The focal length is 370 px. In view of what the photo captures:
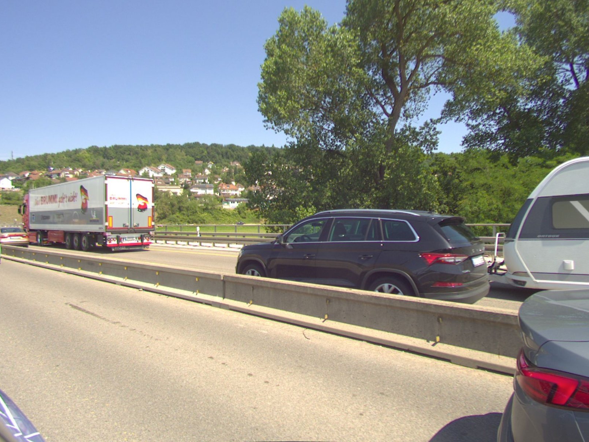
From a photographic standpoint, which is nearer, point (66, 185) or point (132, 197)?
point (132, 197)

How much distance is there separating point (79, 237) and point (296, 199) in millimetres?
14116

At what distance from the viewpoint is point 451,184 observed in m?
33.9

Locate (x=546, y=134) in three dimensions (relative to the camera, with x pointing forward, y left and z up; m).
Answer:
(34.97, -23.96, 8.02)

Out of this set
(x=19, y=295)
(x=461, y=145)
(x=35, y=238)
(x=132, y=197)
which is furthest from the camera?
(x=461, y=145)

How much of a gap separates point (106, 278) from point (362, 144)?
2235 cm

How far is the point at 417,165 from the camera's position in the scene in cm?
2489

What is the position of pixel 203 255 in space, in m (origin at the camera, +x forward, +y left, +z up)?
(17.56, 4.35, -1.60)

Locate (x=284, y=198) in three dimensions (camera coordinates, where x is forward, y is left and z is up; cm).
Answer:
(3033, 86, 182)

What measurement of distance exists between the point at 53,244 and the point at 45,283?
58.3ft

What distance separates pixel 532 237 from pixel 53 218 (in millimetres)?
27173

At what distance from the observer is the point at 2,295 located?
790 cm

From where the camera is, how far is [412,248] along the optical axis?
15.6ft

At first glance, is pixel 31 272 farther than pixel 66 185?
No

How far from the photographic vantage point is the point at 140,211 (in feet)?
63.3

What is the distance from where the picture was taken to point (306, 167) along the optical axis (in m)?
32.0

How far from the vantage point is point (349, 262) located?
5.43 m

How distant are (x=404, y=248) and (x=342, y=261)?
0.99 meters

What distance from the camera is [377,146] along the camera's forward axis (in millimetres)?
26448

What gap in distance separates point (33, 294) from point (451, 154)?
72.0m

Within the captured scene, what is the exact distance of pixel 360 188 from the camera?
27.9 metres

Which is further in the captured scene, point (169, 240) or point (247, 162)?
point (247, 162)

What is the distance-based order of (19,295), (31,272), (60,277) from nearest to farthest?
(19,295) → (60,277) → (31,272)
